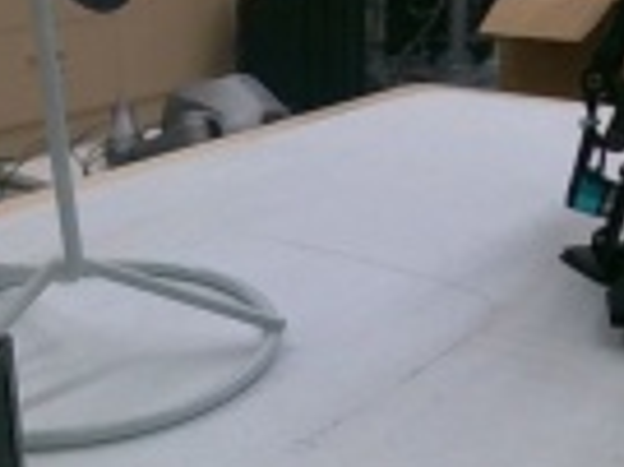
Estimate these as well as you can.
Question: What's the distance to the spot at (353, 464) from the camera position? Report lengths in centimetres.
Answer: 26.0 cm

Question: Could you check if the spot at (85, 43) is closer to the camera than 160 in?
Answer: yes

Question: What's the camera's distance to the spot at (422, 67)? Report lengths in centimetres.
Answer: 362.1 cm

